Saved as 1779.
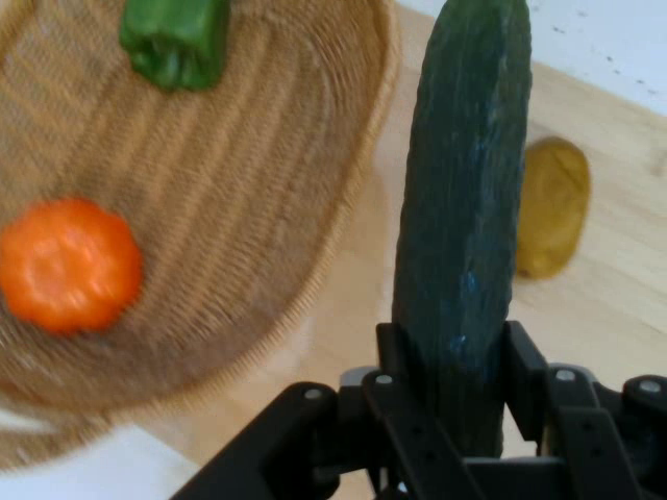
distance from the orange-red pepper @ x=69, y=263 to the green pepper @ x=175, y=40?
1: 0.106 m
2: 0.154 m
2
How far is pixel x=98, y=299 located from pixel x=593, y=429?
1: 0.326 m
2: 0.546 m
1
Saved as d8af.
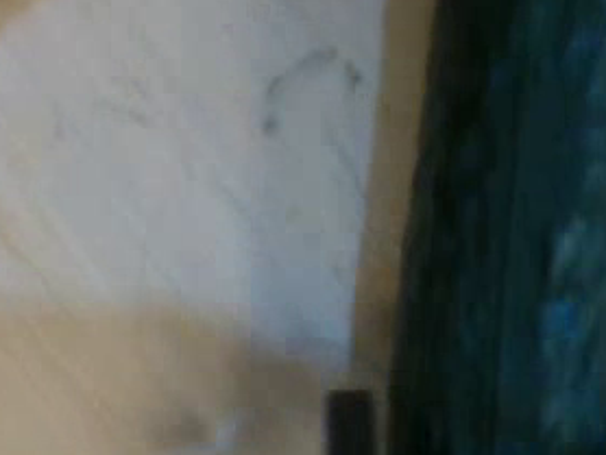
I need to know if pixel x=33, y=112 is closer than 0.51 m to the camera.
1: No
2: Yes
2
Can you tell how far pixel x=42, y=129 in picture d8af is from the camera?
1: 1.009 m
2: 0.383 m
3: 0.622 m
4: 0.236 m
4
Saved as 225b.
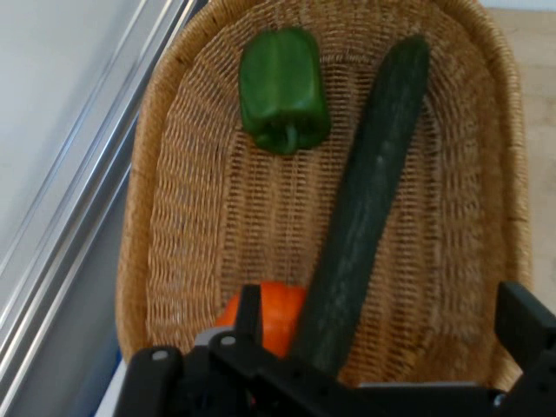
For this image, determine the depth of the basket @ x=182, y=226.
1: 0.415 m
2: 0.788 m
1
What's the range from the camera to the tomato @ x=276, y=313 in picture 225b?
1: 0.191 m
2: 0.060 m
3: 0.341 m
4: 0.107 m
3
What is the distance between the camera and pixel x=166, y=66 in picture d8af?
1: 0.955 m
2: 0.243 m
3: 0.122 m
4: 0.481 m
2
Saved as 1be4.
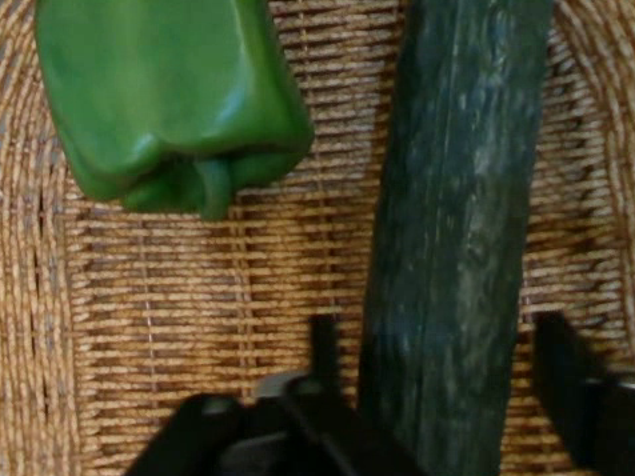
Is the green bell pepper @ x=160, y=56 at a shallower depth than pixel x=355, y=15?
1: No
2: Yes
2
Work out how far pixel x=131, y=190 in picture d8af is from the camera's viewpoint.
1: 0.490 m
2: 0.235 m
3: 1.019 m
2
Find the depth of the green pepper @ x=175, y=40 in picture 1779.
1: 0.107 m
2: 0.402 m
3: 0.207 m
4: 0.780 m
2
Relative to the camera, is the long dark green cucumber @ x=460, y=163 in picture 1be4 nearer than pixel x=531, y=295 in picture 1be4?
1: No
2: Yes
2
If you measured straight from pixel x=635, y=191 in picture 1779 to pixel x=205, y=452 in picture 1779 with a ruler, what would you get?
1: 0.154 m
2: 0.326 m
2
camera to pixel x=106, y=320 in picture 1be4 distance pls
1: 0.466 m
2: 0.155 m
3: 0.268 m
3
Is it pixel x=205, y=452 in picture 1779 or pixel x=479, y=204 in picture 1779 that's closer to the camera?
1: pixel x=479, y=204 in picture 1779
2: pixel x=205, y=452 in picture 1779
1
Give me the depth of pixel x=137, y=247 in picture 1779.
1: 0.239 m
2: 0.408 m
2
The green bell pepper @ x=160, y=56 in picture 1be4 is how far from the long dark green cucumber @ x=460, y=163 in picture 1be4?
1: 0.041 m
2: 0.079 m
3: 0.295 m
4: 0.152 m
2
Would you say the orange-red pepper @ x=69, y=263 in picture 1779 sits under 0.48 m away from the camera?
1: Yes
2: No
1
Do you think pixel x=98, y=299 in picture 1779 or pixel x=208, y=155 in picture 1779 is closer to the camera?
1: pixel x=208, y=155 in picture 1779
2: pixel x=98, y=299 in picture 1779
2
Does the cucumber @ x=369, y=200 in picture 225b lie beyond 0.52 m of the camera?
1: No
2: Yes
1
